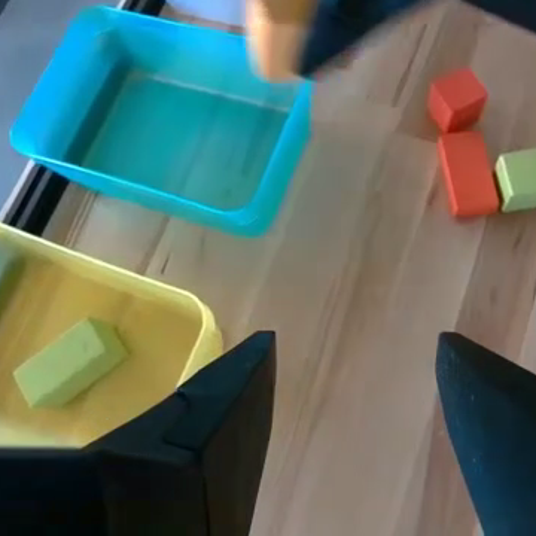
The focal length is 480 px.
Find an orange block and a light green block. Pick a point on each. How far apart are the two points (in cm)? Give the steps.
Orange block: at (463, 155), depth ≈ 33.9 cm
Light green block: at (73, 362), depth ≈ 30.9 cm
Difference across the image ≈ 29.5 cm
Depth difference = 33.9 - 30.9 = 3.0 cm
Total distance = sqrt(difference across the image^2 + depth difference^2) = sqrt(29.5^2 + 3.0^2) = 29.7 cm
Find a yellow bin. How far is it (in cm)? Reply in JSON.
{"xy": [11, 288], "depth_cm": 35.5}
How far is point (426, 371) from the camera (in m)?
0.31
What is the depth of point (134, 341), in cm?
33.9
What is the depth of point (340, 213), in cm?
35.1
